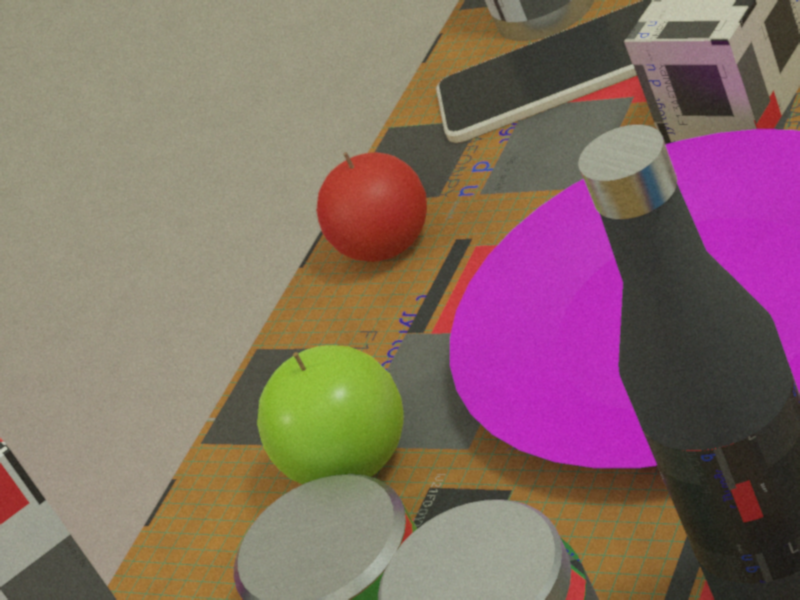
How far off is the bottle at (701, 375) from the phone at (539, 75)? A rough figure will do. Answer: My estimate is 19 inches.
How far off is the point at (258, 241) from the point at (262, 208)? A rough figure will do. Answer: My estimate is 3 inches.
How far off is the point at (521, 375) from the point at (440, 13)? A rough figure will do. Answer: My estimate is 88 inches.
